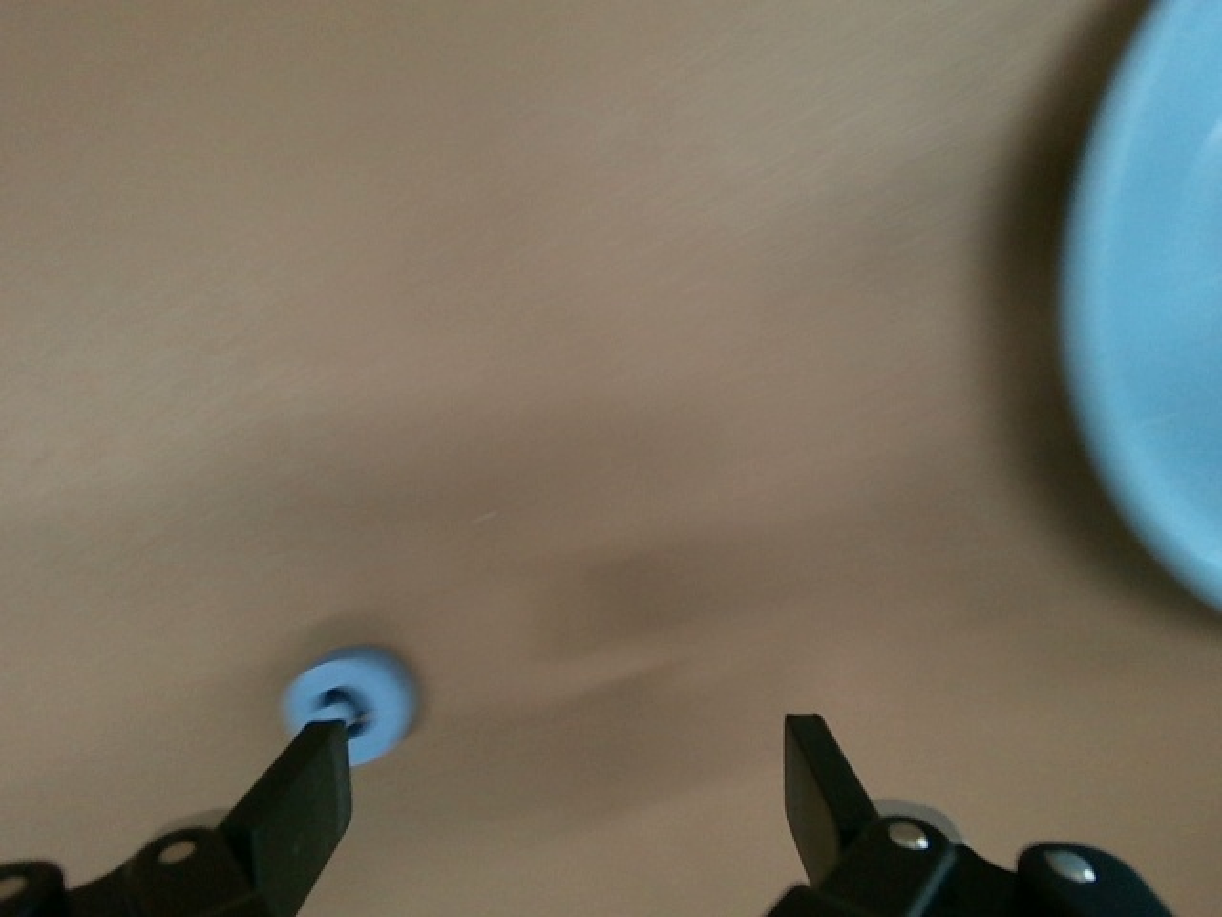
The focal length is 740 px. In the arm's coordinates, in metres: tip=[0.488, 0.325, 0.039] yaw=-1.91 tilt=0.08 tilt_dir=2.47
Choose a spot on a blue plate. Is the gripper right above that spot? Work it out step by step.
Blue plate: pixel (1142, 258)
Spot straight below the gripper: (578, 649)
Gap right in the picture ~ 0.135 m
Gap up in the picture ~ 0.104 m
Picture right, in the arm's axes = (cos(yaw), sin(yaw)) = (cos(-1.91), sin(-1.91)) = (-0.333, -0.943)
Picture up, in the arm's axes = (-sin(yaw), cos(yaw)) = (0.943, -0.333)
Move = gap right * picture right + gap up * picture up = 0.135 * (-0.333, -0.943) + 0.104 * (0.943, -0.333) = (0.053, -0.162) m
Target = tip + move = (0.488, 0.325) + (0.053, -0.162) = (0.541, 0.163) m
Distance to move = sqrt(0.053**2 + (-0.162)**2) = 0.170 m
Lined up (within 0.02 m)? 0.170 >= 0.02, so no
